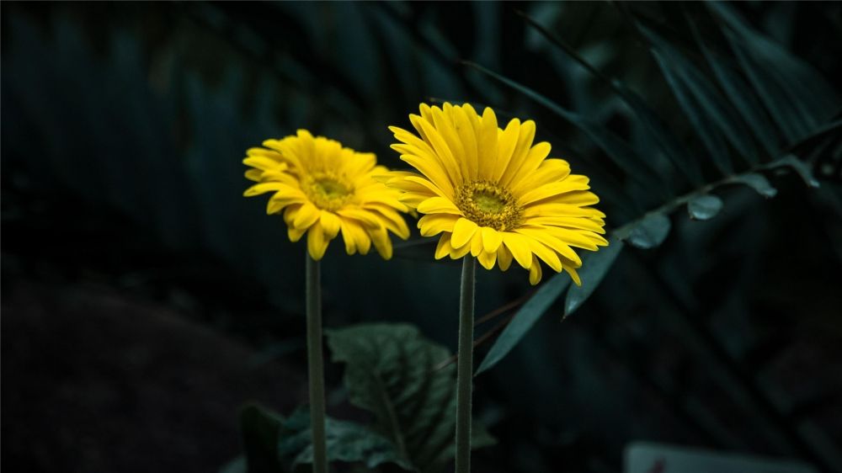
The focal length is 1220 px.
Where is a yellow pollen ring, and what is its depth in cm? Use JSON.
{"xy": [488, 205], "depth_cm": 48.3}
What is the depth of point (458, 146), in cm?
48.7
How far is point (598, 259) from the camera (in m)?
0.560
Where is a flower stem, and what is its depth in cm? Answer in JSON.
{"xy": [465, 368], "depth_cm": 47.0}
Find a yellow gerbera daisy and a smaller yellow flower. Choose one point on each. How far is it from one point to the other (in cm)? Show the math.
Yellow gerbera daisy: at (494, 191), depth ≈ 49.2 cm
Smaller yellow flower: at (327, 193), depth ≈ 52.5 cm
Gap across the image ≈ 7.0 cm
Depth gap = 52.5 - 49.2 = 3.3 cm
Total distance = sqrt(gap across the image^2 + depth gap^2) = sqrt(7.0^2 + 3.3^2) = 7.7 cm
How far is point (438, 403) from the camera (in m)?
0.650
